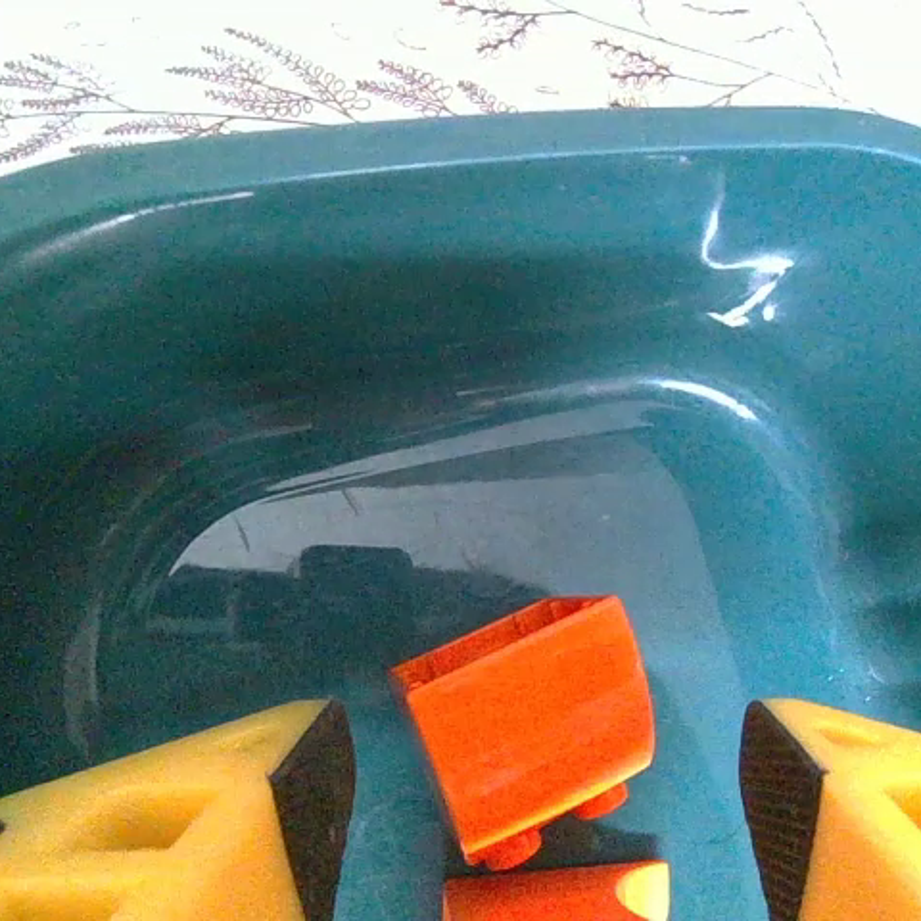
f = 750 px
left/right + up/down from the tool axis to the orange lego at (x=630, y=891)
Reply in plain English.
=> Needs 1.4 cm to the right and 4.4 cm down to point at the orange lego at (x=630, y=891).
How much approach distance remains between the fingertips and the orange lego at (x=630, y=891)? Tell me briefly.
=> It's 0.9 cm.
